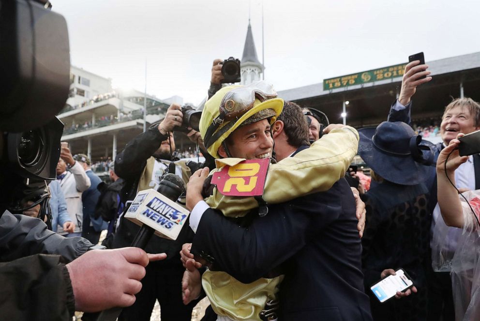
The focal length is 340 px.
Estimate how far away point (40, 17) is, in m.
0.486
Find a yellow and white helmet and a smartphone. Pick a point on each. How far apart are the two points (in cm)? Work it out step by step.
Yellow and white helmet: at (237, 111), depth ≈ 86.4 cm
Smartphone: at (391, 285), depth ≈ 120.8 cm
Offset in the image plane ≈ 78.6 cm
Depth offset = 120.8 − 86.4 = 34.4 cm
Distance = √(offset in the image plane² + depth offset²) = √(78.6² + 34.4²) = 85.8 cm
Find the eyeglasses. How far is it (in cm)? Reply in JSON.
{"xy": [238, 105], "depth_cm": 86.0}
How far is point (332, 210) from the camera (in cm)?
77.6
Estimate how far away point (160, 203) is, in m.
0.826
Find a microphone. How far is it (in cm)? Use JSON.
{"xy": [142, 198], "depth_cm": 83.8}
